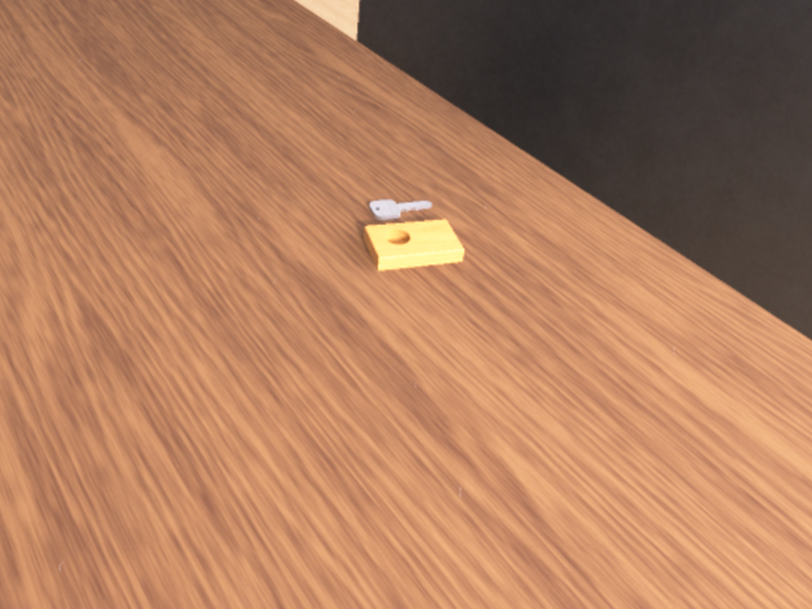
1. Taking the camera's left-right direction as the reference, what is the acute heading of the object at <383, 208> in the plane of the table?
approx. 21 deg
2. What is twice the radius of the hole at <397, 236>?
approx. 18 millimeters
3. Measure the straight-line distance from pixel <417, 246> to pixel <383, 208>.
approx. 58 millimeters
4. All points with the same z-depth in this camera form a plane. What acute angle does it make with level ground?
approx. 49 deg
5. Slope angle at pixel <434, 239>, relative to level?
approx. 0 deg
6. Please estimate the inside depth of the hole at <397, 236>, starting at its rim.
approx. 8 millimeters
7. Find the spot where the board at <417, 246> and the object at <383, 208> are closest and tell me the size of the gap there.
approx. 19 millimeters
